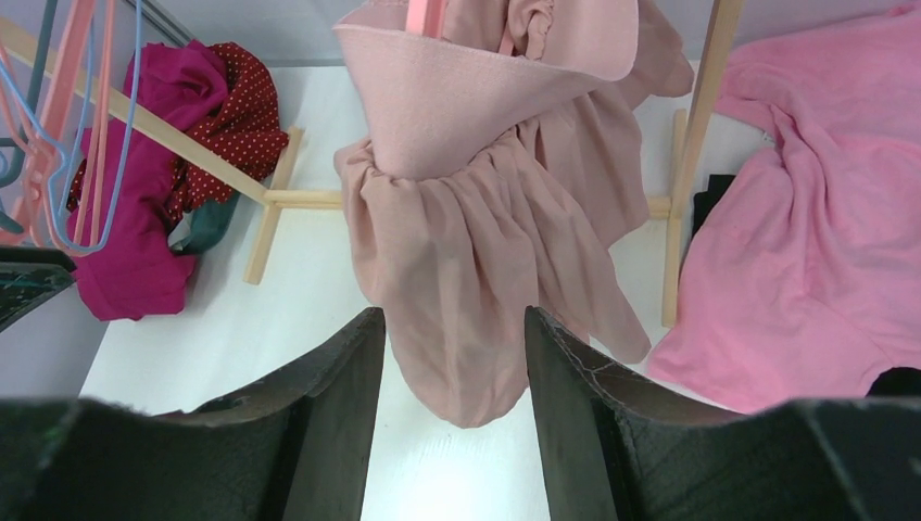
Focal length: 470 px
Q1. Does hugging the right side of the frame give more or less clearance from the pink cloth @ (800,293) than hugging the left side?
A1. less

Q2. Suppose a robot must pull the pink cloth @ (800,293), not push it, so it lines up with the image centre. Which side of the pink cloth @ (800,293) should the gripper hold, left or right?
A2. left

